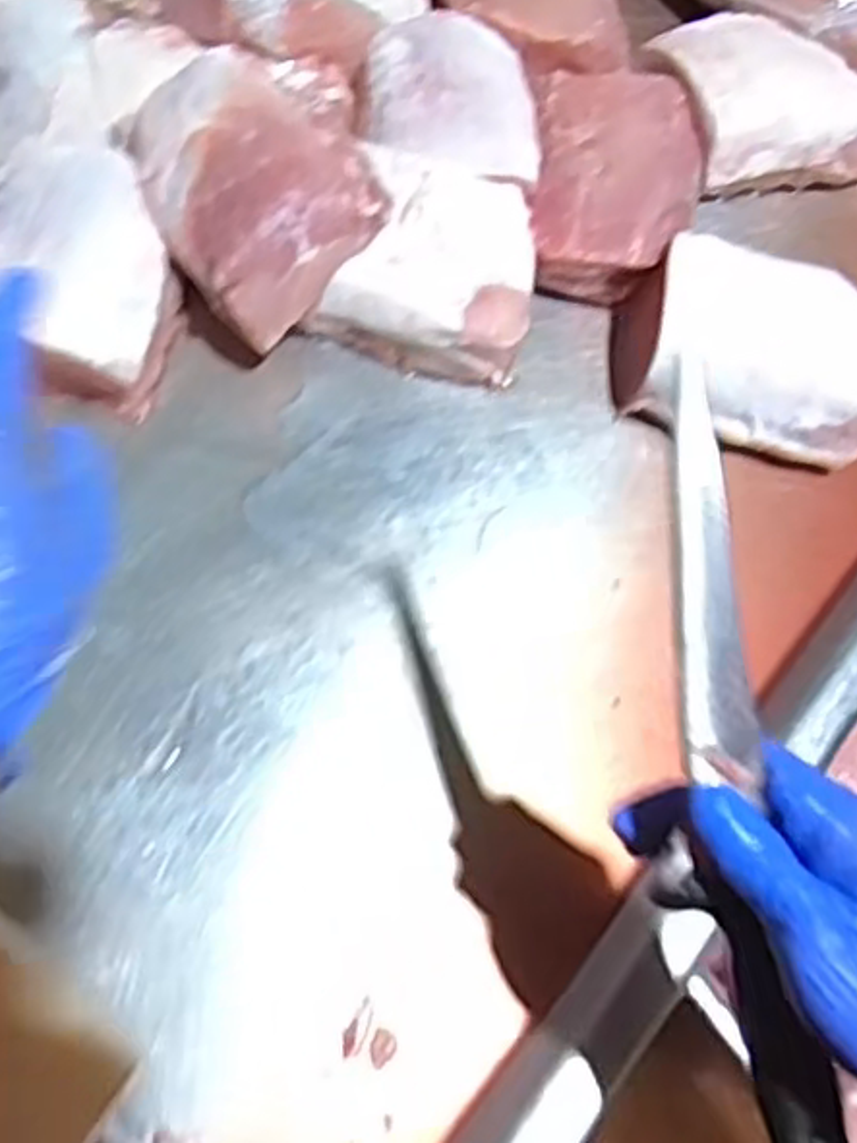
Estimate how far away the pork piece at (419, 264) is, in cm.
72.1
